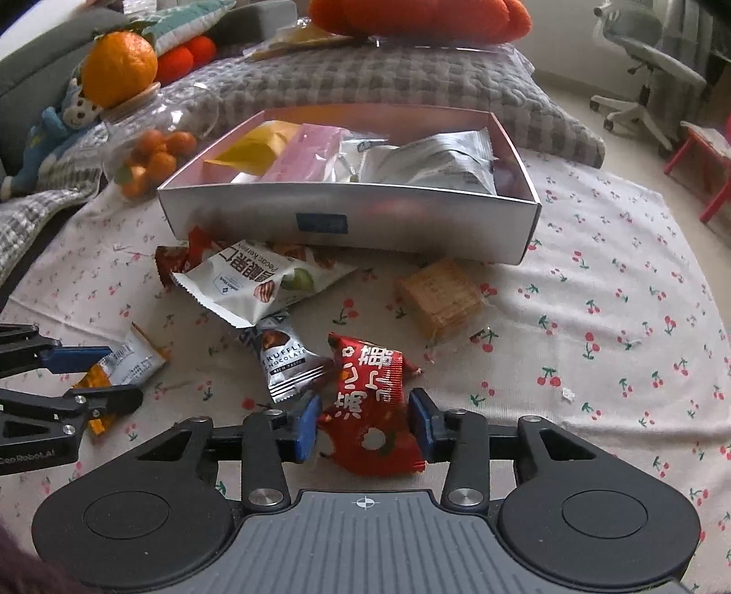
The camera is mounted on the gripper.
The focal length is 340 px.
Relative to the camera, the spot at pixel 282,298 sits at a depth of 18 cm.
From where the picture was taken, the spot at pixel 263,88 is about 36 cm away.
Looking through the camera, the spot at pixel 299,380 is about 16 cm away.
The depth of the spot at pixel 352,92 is 34 cm.
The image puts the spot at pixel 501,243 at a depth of 19 cm.
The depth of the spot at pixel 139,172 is 32 cm.
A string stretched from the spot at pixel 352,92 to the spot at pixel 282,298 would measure 30 cm.
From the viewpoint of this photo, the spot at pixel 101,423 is 16 cm away.
